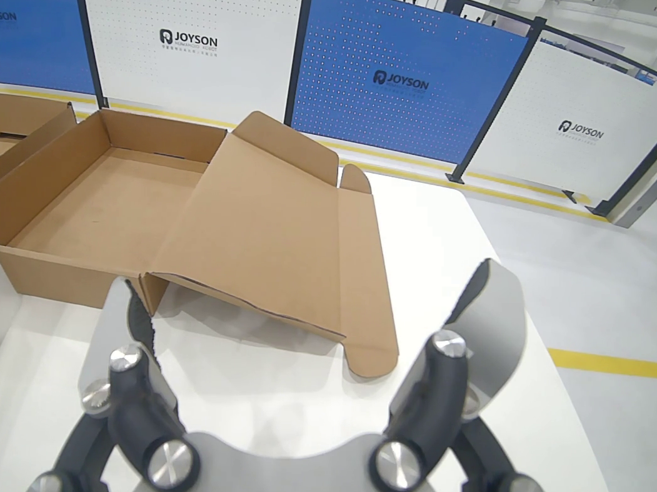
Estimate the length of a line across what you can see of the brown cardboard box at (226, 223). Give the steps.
Actual span ≈ 47.9 cm
Endpoints: (12, 171), (382, 261)
Span in pixels = √((382 − 12)² + (261 − 171)²) = 381 px
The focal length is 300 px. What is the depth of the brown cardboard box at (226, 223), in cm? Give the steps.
Depth = focal length × actual span / span in pixels = 300 × 47.9 / 381 = 37.7 cm
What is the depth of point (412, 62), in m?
2.00
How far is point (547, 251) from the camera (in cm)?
184.9
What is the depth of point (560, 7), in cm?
221.2
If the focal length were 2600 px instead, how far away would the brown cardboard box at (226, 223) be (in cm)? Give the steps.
Depth = focal length × actual span / span in pixels = 2600 × 47.9 / 381 = 326.9 cm
